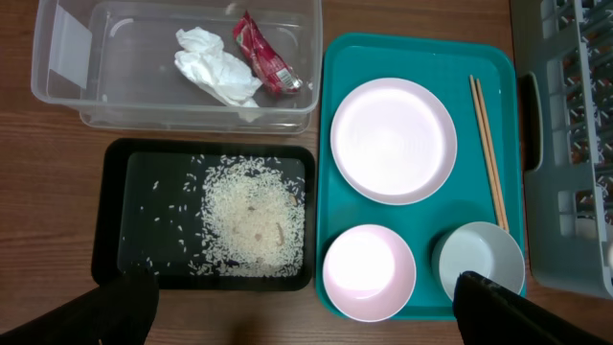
Question: left or right of the gripper, the wrapper at 262,53?
a) left
b) right
Answer: a

Question: From the gripper's perspective, how far above or below its aim is the wrapper at 262,53?
a) down: 3 centimetres
b) up: 3 centimetres
Answer: b

Question: How far does the hand have to reach forward to get level with the wrapper at 262,53?
a) 40 centimetres
b) 27 centimetres
c) 60 centimetres
Answer: a

